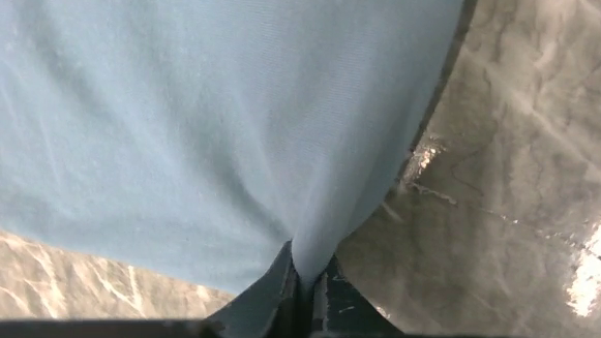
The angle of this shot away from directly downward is 28 deg.
